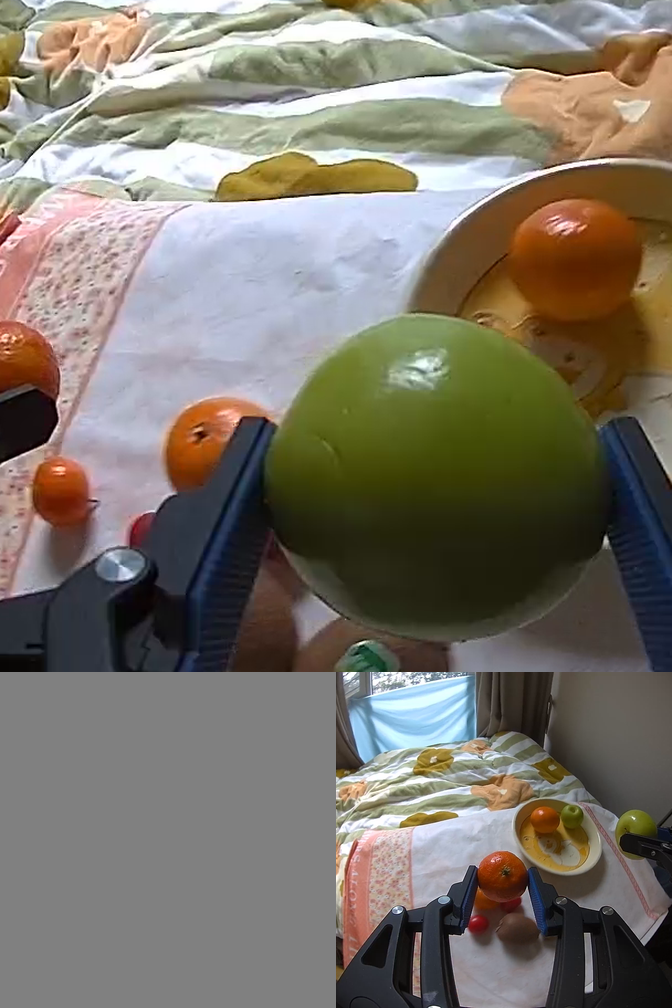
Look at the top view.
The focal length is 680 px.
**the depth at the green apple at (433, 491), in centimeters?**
9.1 cm

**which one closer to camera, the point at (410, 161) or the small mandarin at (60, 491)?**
the small mandarin at (60, 491)

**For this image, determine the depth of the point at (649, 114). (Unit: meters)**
0.587 m

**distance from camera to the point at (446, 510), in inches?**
3.5 in

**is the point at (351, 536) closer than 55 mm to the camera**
nope

